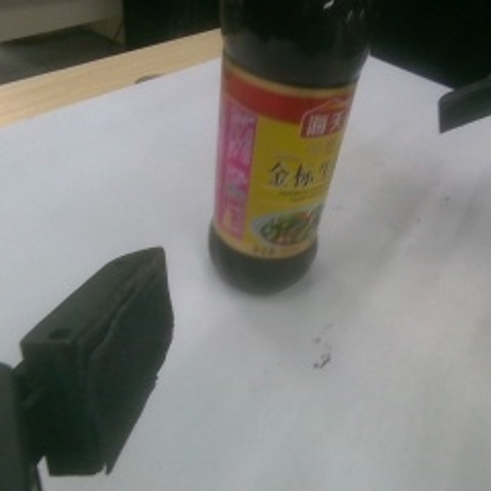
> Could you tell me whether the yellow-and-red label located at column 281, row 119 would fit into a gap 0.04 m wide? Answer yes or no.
no
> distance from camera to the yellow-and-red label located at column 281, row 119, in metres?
0.184 m
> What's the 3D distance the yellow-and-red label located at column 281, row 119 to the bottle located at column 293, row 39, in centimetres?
3.2 cm
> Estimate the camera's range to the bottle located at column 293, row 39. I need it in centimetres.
16.3 cm
